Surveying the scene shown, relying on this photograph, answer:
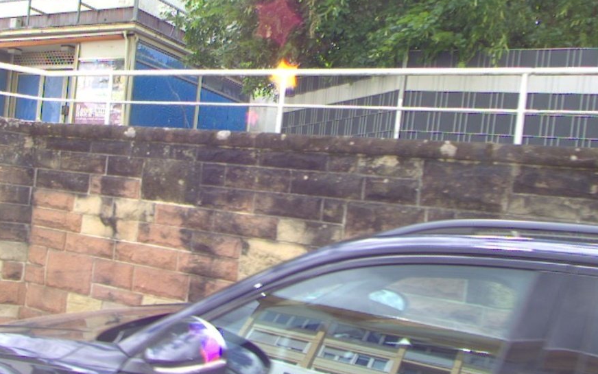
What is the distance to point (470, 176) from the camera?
4.04 metres

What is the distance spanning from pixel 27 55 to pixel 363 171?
13.7 meters

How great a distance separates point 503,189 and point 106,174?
2918 mm

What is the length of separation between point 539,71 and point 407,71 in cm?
76

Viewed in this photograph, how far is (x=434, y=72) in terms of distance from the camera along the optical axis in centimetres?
438

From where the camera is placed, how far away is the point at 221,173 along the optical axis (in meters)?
4.76

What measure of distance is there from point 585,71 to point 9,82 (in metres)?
14.7

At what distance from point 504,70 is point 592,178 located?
0.82 m

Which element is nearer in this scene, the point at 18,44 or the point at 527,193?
the point at 527,193

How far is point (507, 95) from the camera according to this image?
680 cm

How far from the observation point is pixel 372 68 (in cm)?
453

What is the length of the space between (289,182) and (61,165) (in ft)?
6.80

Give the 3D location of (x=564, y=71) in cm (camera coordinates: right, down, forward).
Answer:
(149, -62, 408)

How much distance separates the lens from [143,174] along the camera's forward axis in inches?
199

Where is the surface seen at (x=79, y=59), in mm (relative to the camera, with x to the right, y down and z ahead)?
(-4614, -2575, 13896)

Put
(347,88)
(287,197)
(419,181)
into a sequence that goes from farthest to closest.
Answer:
1. (347,88)
2. (287,197)
3. (419,181)

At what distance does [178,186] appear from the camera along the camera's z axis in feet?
16.1

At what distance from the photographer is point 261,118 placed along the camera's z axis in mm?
18871

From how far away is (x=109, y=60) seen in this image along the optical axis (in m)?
13.6

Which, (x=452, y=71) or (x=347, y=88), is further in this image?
(x=347, y=88)

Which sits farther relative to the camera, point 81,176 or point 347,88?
point 347,88

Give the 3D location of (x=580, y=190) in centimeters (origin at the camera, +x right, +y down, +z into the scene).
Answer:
(150, 3, 386)

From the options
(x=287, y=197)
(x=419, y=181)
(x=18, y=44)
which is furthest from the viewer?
(x=18, y=44)
